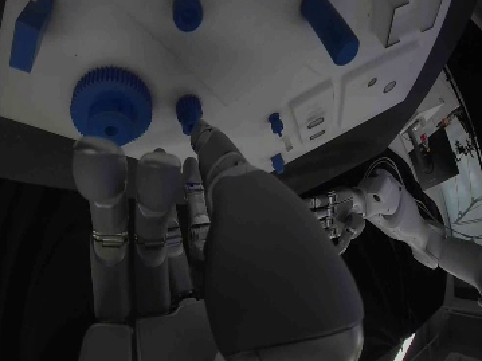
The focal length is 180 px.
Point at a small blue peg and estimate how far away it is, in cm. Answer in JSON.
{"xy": [188, 110], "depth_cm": 13.4}
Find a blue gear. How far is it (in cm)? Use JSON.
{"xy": [113, 104], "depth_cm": 9.9}
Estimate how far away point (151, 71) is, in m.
0.107
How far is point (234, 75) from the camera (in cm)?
11.6
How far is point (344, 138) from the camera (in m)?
0.321
